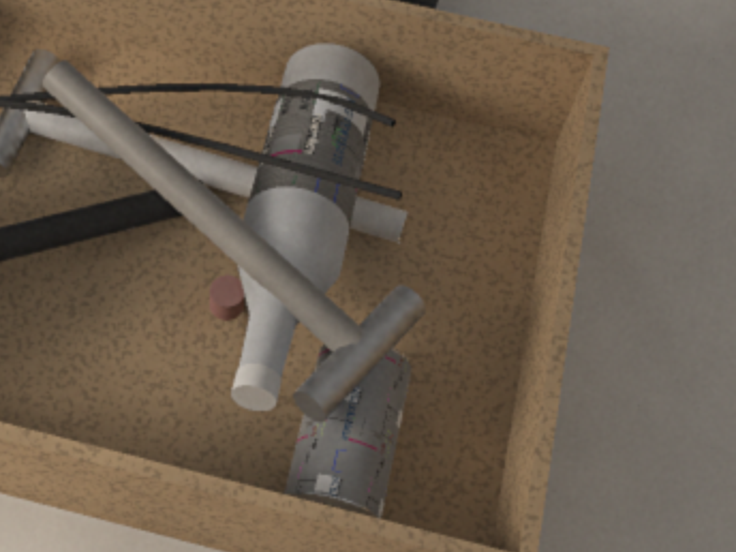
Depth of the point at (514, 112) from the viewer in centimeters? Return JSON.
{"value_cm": 104.7}
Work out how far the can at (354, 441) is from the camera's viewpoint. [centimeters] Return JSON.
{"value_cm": 86.4}
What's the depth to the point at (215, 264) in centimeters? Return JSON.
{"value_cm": 98.5}
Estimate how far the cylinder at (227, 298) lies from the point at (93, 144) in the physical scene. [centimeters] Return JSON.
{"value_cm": 17.2}
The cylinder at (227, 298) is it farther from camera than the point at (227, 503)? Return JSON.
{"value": true}
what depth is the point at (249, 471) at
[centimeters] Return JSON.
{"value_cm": 91.4}
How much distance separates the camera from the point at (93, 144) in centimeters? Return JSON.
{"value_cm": 100.1}
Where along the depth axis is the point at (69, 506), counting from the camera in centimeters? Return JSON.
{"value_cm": 87.8}
